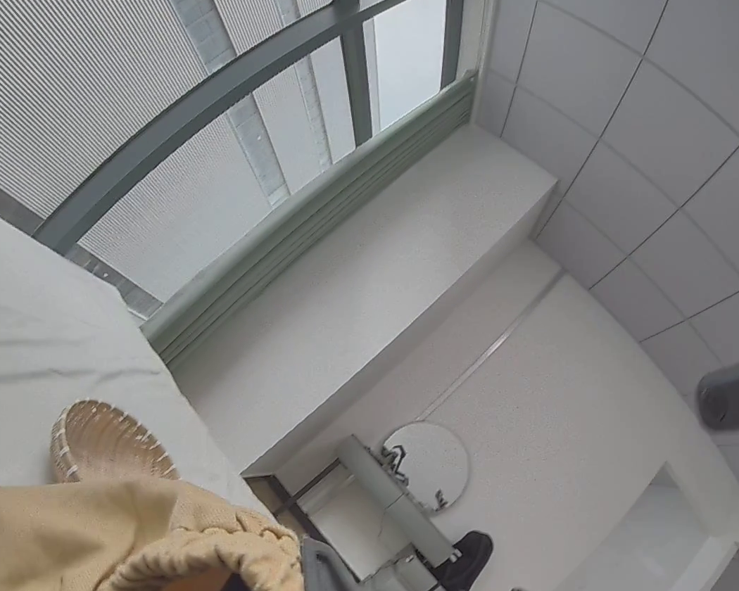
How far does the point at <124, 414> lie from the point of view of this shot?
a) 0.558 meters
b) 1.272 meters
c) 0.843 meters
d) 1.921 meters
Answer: a
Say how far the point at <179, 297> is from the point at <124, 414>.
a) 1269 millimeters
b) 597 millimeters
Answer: a
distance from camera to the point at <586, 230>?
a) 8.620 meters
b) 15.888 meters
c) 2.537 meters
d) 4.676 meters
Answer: c
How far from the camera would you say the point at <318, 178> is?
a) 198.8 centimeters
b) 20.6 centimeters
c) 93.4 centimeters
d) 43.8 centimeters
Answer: a
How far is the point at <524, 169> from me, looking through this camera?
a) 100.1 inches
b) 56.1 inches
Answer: a
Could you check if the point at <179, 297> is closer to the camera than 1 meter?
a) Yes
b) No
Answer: b
